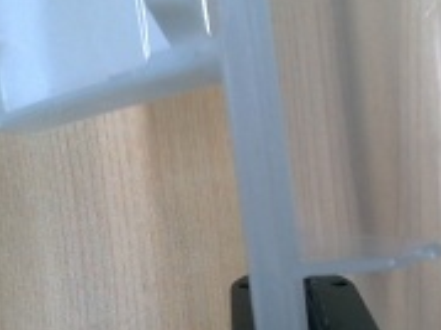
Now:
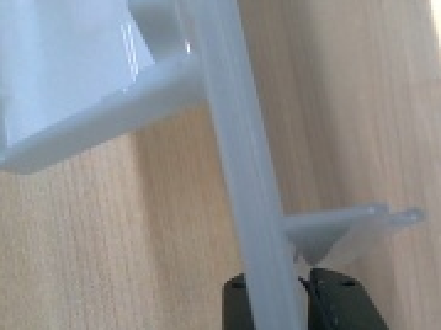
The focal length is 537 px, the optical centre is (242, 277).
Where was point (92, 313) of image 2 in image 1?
[88, 253]
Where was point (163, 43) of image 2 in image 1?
[180, 28]
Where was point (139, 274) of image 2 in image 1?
[137, 216]
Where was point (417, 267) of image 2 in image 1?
[421, 229]
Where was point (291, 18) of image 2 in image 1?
out of view
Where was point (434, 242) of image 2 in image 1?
out of view
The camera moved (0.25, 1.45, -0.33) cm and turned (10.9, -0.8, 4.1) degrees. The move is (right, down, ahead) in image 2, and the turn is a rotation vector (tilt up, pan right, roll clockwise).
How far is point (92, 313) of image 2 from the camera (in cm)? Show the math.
Match in image 1: (88, 253)
Lens distortion: small
With the camera's turn undone = (88, 253) rotated by (-10.9, 0.8, -4.1) degrees = (97, 367)
Shift in y = 367 - 313 = 54 px
Pixels from centre = 367 - 277 = 90 px
Depth = (focal length * move down - pixels from centre * move ahead) / shift = (537 * 1.45 - 90 * (-0.33)) / 54 = (778.65 - (-29.7)) / 54 = 808.35 / 54 = 15.0 cm
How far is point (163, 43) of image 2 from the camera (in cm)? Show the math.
Match in image 1: (180, 28)
Lens distortion: small
With the camera's turn undone = (180, 28) rotated by (-10.9, 0.8, -4.1) degrees = (178, 148)
Shift in y = 148 - 43 = 105 px
Pixels from centre = 148 - 277 = -129 px
Depth = (focal length * move down - pixels from centre * move ahead) / shift = (537 * 1.45 - (-129) * (-0.33)) / 105 = (778.65 - 42.57) / 105 = 736.08 / 105 = 7.0 cm
